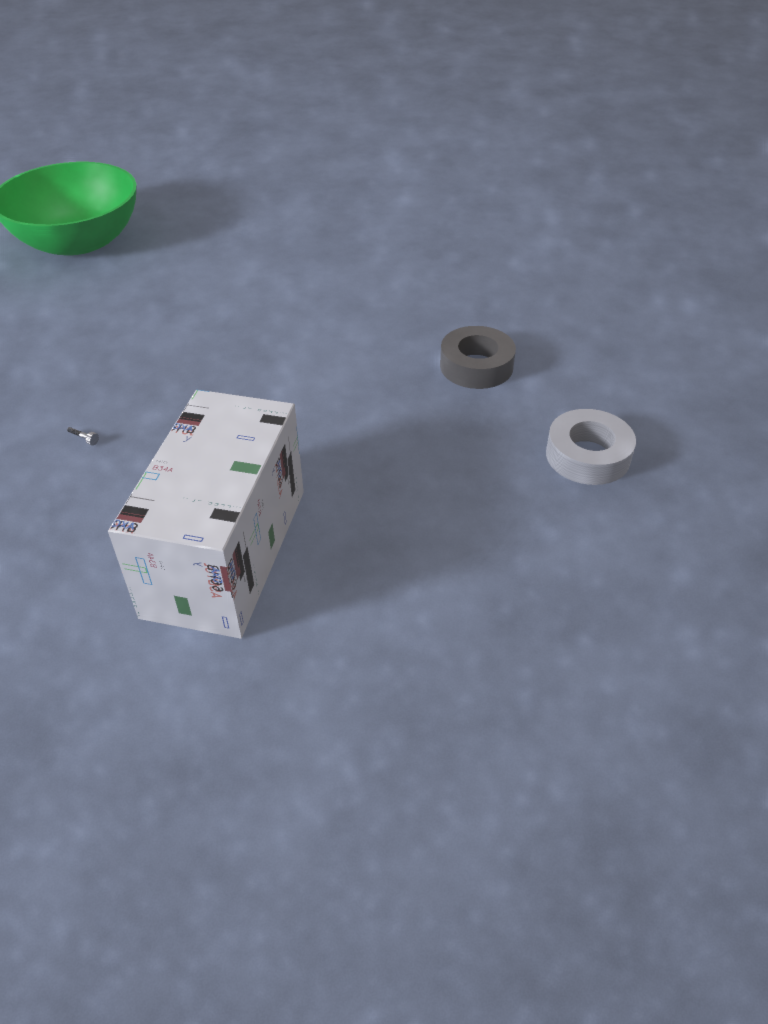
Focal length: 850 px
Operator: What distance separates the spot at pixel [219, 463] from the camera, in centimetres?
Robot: 48.9 cm.
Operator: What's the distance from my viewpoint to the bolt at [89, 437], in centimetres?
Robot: 61.2 cm.
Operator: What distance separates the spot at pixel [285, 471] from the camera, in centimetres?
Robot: 53.2 cm.
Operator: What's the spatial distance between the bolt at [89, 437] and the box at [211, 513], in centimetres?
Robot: 20.0 cm.
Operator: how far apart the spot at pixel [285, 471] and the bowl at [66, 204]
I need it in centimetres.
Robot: 49.7 cm.
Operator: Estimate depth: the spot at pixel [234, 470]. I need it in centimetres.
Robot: 48.5 cm.
